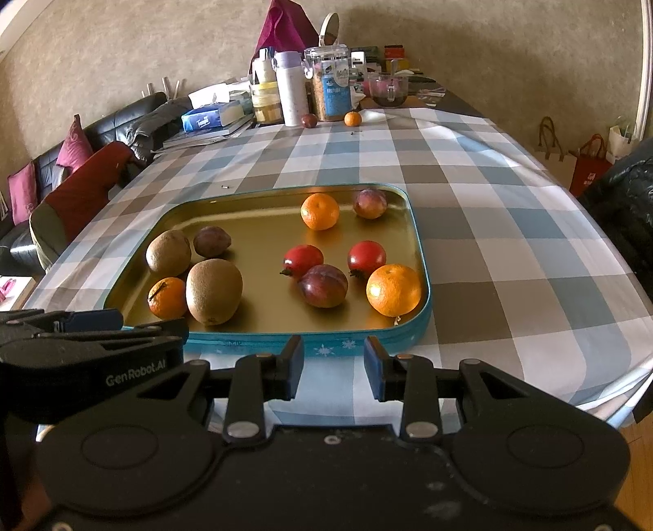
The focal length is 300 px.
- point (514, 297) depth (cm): 23.9
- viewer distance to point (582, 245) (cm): 27.4
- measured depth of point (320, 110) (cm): 65.5
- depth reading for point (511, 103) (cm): 146.2
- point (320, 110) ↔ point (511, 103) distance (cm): 154.0
